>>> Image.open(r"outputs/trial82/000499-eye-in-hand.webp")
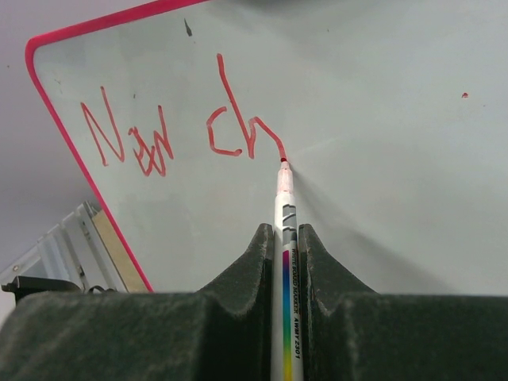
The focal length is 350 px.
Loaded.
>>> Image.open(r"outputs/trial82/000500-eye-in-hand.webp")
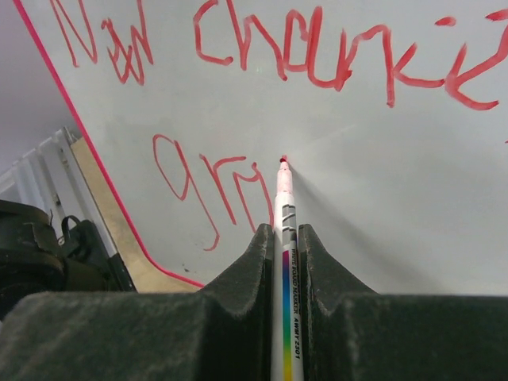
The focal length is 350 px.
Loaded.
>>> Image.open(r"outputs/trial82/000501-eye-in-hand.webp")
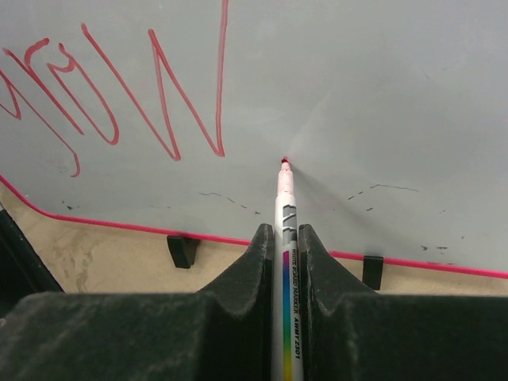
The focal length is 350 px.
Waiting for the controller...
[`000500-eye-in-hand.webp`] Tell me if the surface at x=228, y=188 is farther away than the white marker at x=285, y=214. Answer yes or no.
Yes.
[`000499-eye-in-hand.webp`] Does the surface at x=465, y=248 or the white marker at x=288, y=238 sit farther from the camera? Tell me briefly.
That would be the surface at x=465, y=248.
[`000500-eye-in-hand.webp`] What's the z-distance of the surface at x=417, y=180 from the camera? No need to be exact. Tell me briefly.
The depth is 153 mm.
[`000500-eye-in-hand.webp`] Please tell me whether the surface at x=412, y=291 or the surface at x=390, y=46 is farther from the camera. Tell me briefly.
That would be the surface at x=412, y=291.
